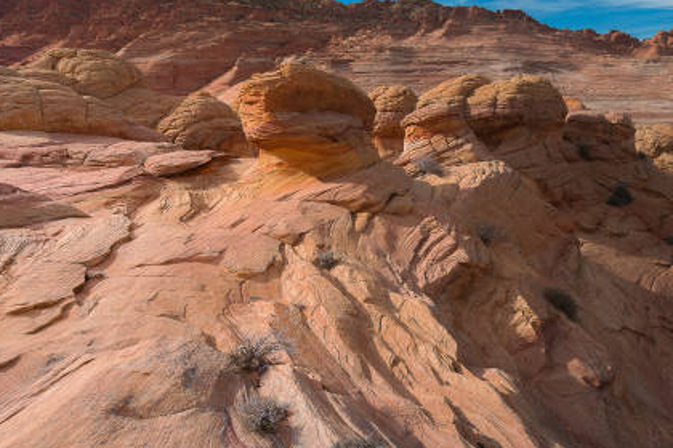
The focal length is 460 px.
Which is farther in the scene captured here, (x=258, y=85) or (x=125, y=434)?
(x=258, y=85)

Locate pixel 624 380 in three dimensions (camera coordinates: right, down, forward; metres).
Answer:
(5.71, 3.10, 8.51)

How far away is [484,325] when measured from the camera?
7912 millimetres

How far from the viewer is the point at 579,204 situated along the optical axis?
1443 cm

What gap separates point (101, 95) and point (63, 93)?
631 centimetres

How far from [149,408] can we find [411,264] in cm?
517

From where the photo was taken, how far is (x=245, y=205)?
880cm

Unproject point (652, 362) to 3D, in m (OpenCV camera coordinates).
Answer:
(7.27, 3.18, 9.80)

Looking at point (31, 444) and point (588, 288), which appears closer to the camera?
point (31, 444)

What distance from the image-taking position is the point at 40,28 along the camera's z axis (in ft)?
172

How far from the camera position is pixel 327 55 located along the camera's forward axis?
4722cm

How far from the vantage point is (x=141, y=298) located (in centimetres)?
594

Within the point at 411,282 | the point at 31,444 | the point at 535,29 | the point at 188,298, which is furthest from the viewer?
the point at 535,29

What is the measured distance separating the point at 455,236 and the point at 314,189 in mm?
2861

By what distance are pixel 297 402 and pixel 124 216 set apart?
5.95m

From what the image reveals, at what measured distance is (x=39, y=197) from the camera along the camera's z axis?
364 inches

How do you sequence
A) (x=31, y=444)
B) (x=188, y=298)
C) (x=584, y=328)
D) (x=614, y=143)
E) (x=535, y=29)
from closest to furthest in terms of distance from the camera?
(x=31, y=444), (x=188, y=298), (x=584, y=328), (x=614, y=143), (x=535, y=29)

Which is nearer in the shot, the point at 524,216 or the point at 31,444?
the point at 31,444

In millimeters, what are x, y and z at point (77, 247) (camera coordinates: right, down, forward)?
(-3944, 365, 7507)

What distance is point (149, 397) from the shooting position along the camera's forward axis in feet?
12.4

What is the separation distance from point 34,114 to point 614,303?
17333 mm

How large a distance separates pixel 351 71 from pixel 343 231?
4016 cm

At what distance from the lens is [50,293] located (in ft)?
19.7
